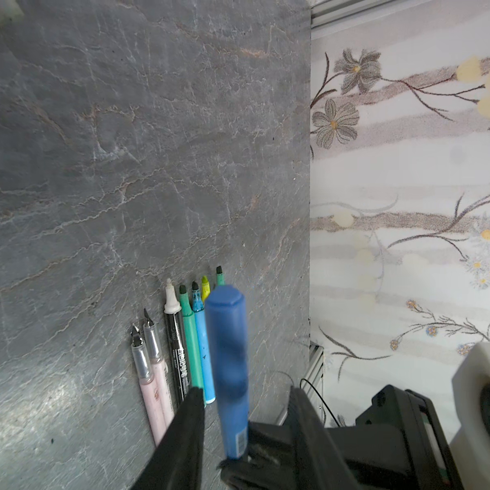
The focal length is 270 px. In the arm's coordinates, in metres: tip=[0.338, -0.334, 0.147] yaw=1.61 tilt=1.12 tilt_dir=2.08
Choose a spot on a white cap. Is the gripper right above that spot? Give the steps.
White cap: at (172, 307)
Where the gripper would land: (235, 396)
Offset right in the picture ~ 0.092 m, after correcting for the viewing angle (in raw pixels, the point is left of the landing spot)
Offset up in the picture ~ -0.007 m, after correcting for the viewing angle (in raw pixels, the point is above the landing spot)
Picture right, in the arm's axes = (cos(yaw), sin(yaw)) = (cos(1.61), sin(1.61)) = (-0.039, 0.999)
Picture up, in the arm's axes = (-sin(yaw), cos(yaw)) = (-0.999, -0.039)
Move = offset right * picture right + offset up * picture up = 0.092 * (-0.039, 0.999) + (-0.007) * (-0.999, -0.039) = (0.003, 0.092) m
Goal = tip + move = (0.338, -0.334) + (0.003, 0.092) = (0.341, -0.242) m
Distance to move = sqrt(0.003**2 + 0.092**2) = 0.092 m
Lined up (within 0.02 m)? 0.092 >= 0.02, so no
